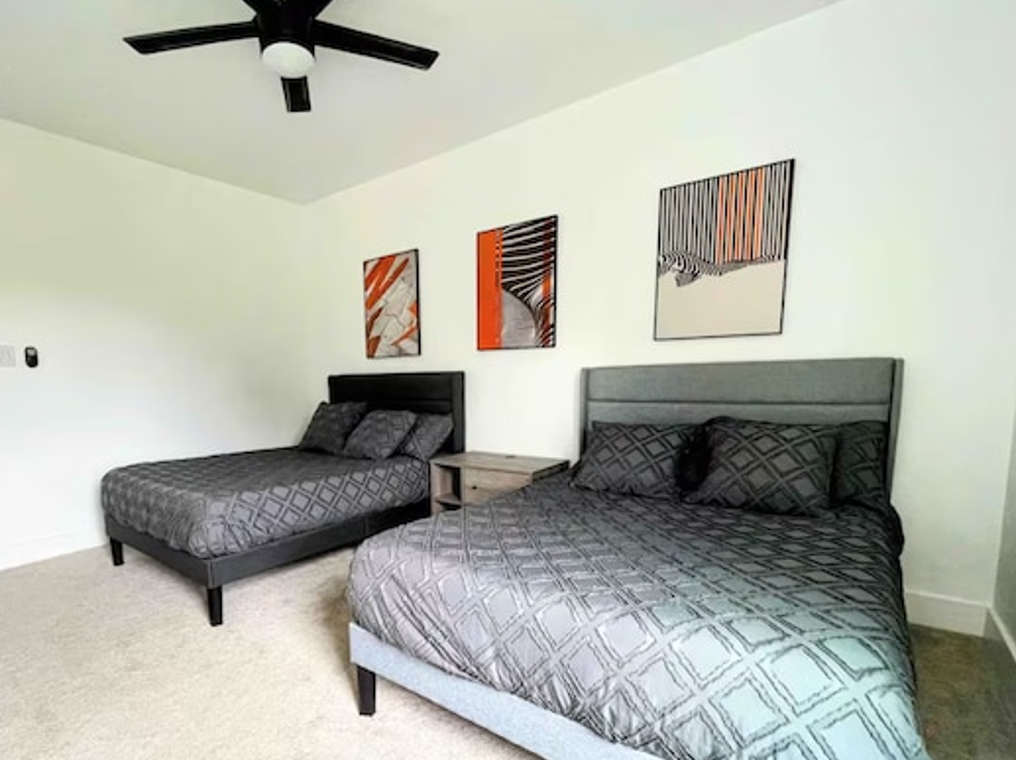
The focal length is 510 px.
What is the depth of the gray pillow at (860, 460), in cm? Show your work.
Edge pixels: (865, 420), (865, 508)
Actual span ≈ 36.3 cm
Span in pixels = 508 - 420 = 88 px
Depth = focal length × actual span / span in pixels = 510 × 36.3 / 88 = 210.4 cm
